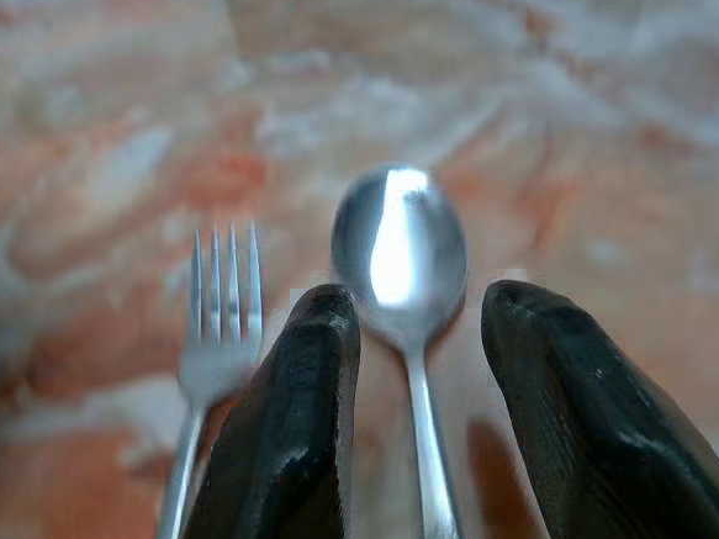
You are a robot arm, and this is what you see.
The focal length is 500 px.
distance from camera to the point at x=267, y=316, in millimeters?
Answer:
The depth is 139 mm.
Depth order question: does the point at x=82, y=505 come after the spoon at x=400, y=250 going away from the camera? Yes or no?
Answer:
no
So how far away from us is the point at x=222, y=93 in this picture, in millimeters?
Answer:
Close to 236 mm.
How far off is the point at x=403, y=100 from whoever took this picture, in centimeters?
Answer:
The camera is 21.4 cm from the point at x=403, y=100.
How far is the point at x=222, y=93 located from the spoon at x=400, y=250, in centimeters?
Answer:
Just about 14.2 cm.
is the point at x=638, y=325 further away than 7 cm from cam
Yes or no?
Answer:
yes
